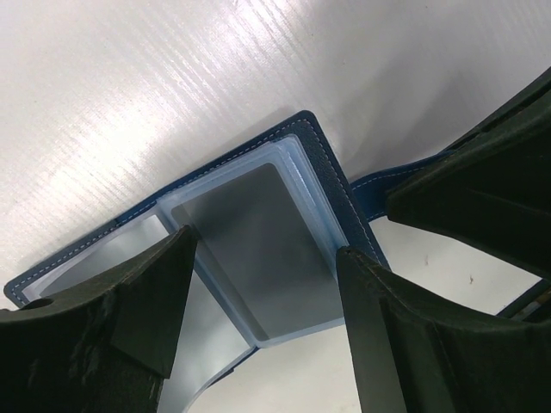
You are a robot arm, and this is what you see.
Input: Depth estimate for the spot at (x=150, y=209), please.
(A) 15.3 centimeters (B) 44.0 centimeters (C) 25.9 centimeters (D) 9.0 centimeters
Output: (A) 15.3 centimeters
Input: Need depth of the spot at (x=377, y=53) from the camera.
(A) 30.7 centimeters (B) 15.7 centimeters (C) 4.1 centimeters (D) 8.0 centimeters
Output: (B) 15.7 centimeters
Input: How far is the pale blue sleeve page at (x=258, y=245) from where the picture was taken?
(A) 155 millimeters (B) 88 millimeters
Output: (A) 155 millimeters
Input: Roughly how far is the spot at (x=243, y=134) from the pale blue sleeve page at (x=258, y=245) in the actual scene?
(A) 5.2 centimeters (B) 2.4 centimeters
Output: (A) 5.2 centimeters
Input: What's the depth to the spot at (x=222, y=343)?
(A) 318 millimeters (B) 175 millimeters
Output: (B) 175 millimeters
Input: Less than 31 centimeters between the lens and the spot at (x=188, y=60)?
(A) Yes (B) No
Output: (A) Yes
